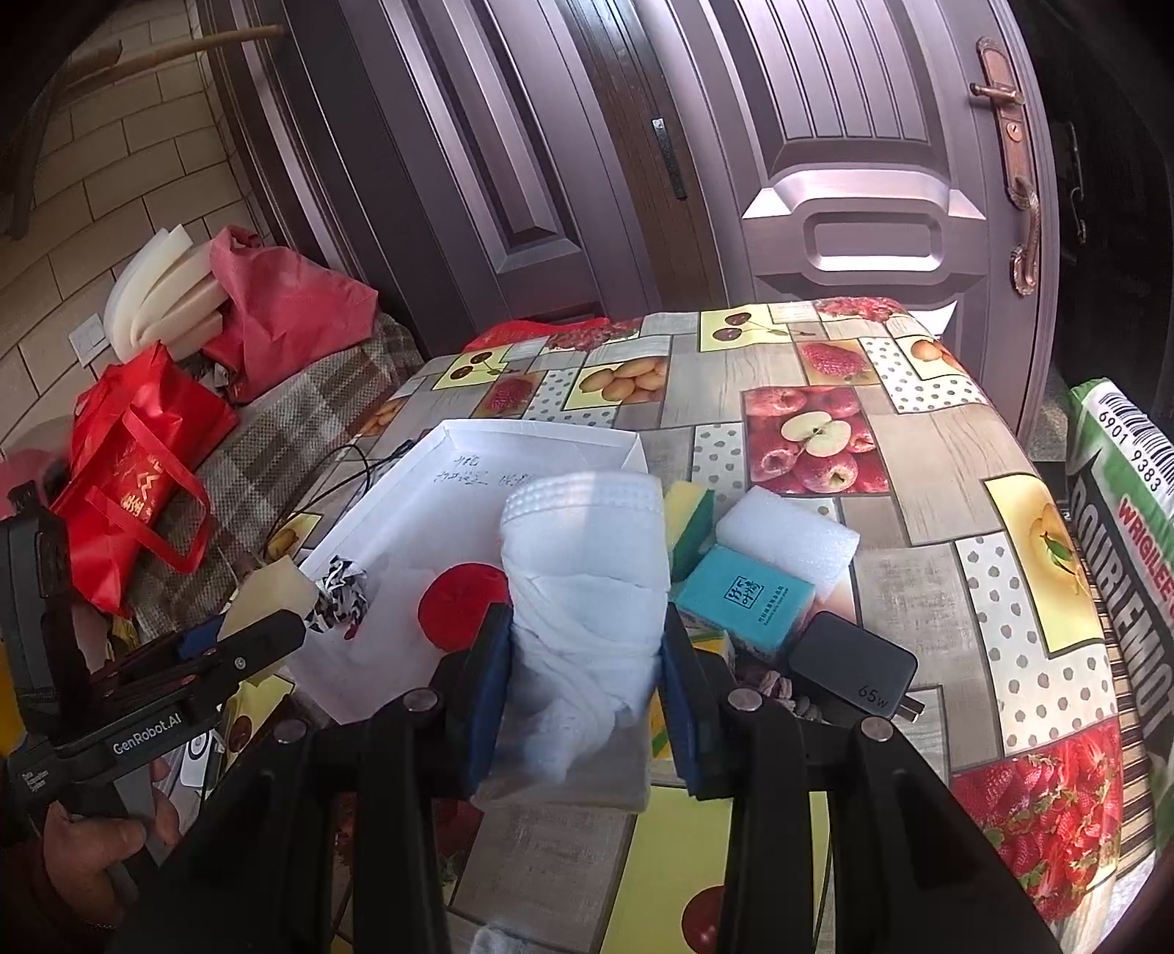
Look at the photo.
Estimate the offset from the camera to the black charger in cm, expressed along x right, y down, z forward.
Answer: (13.4, 8.6, 18.1)
